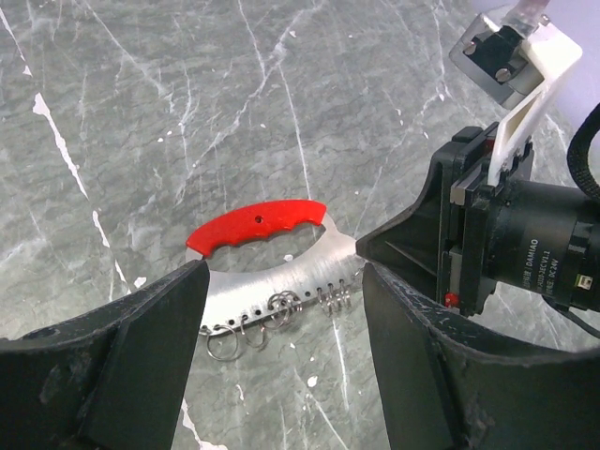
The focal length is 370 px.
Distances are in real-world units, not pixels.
Prompt: how far apart pixel (97,64) and pixel (89,200)
Response: 13.3 centimetres

Prompt: Is it pixel (331,345) or pixel (141,76) that's farther from the camera?
Response: Pixel (141,76)

Prompt: Which lies at a shorter distance from the camera: pixel (97,64) or pixel (103,343)?
Response: Pixel (103,343)

Prompt: Give me the range from the camera to pixel (396,294).
Response: 10.7 centimetres

Prompt: Measure how far pixel (331,345) and pixel (396,294) are from each other.
Response: 18.7 centimetres

Prompt: Depth estimate for pixel (385,307), please.
Response: 11.0 centimetres

Prompt: How far back from the lens is pixel (89,200)?
Response: 26.8 centimetres

